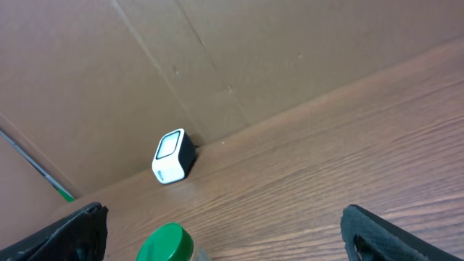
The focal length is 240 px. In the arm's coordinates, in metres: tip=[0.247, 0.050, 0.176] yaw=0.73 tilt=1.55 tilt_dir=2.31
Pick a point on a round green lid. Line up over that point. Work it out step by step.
Round green lid: pixel (168, 246)
Going straight down, the gripper lands: below the picture
Gap right in the picture ≈ -0.143 m
Gap up in the picture ≈ 0.115 m
Picture right, in the arm's axes = (cos(yaw), sin(yaw)) = (cos(0.73), sin(0.73)) = (0.745, 0.667)
Picture up, in the arm's axes = (-sin(yaw), cos(yaw)) = (-0.667, 0.745)
Move = gap right · picture right + gap up · picture up = -0.143 · (0.745, 0.667) + 0.115 · (-0.667, 0.745) = (-0.183, -0.010) m
Target = tip + move = (0.247, 0.050) + (-0.183, -0.010) = (0.064, 0.040) m
Distance to move = √((-0.183)² + (-0.010)²) = 0.183 m
Lined up already (within 0.02 m)? 0.183 ≥ 0.02, so no
